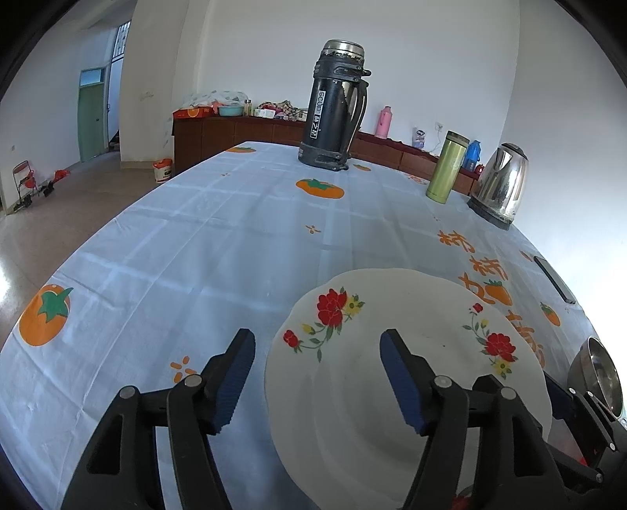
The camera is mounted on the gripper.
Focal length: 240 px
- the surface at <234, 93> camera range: 199 centimetres.
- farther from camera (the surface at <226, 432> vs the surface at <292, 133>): The surface at <292, 133>.
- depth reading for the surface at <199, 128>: 192 centimetres.
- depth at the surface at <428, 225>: 39 centimetres.
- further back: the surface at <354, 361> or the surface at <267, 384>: The surface at <354, 361>.
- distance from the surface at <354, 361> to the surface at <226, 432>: 9 centimetres.
